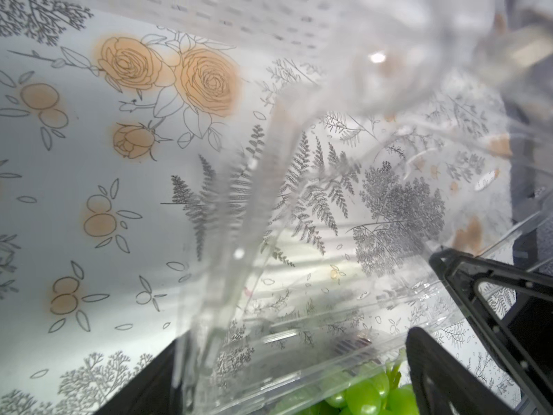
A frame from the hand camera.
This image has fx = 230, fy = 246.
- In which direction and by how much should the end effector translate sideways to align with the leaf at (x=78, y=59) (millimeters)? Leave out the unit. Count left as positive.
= +110
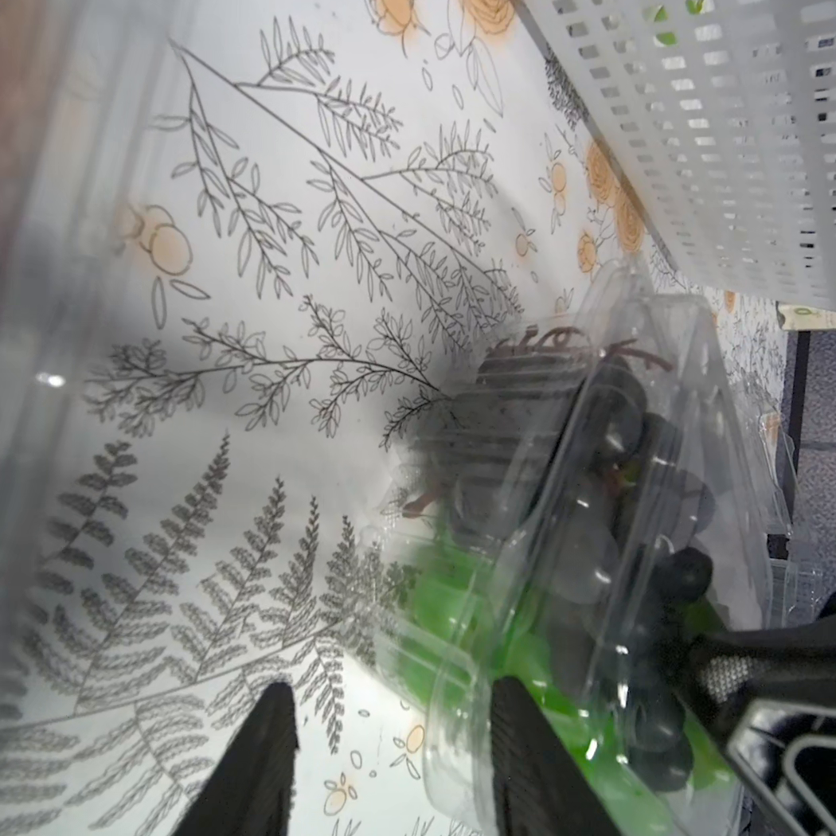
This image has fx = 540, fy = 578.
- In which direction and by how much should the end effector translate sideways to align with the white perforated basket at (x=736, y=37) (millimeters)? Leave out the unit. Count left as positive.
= -106
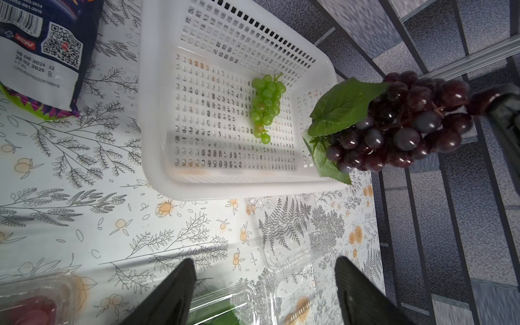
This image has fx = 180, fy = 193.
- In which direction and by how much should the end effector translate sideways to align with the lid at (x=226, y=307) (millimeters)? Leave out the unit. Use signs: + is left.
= +46
